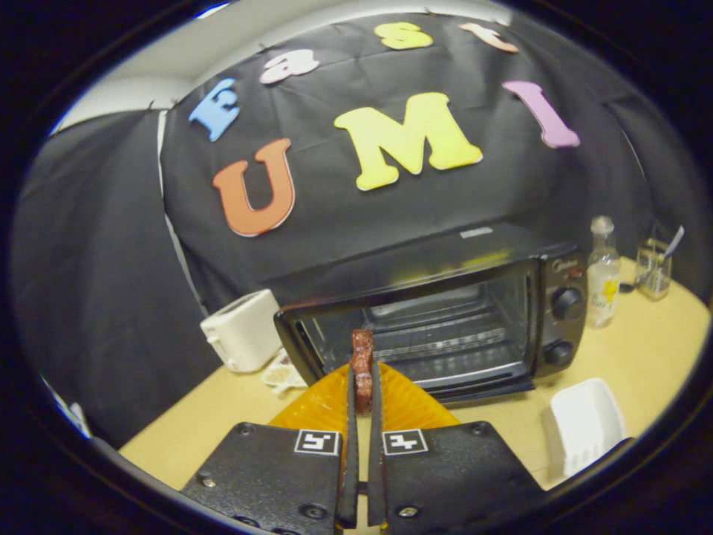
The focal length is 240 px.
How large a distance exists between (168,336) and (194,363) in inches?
6.06

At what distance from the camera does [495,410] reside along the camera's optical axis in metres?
0.204

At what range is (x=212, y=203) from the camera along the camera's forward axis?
0.701m

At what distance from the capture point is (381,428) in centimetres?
6.7

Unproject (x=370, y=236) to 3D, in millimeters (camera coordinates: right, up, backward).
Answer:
(38, 92, -620)

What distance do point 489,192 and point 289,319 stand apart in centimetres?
56.8

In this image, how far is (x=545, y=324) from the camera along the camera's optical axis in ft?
0.596

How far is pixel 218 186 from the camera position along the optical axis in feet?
2.220

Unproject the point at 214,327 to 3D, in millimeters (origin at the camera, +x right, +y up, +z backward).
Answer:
(-329, -154, -463)

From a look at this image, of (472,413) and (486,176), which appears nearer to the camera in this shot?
(472,413)

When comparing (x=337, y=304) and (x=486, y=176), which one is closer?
(x=337, y=304)

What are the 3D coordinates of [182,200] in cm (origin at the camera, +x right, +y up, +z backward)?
(-69.0, 30.2, -72.1)

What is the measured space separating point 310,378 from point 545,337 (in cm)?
29.5

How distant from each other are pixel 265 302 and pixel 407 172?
53.3cm

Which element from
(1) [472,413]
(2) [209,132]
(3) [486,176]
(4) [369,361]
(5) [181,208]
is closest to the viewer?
(4) [369,361]

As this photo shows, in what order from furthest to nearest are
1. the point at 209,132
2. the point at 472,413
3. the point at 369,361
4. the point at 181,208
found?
the point at 181,208, the point at 209,132, the point at 472,413, the point at 369,361

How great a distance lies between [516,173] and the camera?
0.479m

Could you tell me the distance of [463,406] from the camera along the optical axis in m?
0.235

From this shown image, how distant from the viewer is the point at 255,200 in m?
0.669

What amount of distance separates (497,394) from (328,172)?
2.188 ft

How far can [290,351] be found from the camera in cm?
27.4

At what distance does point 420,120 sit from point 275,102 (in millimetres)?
489
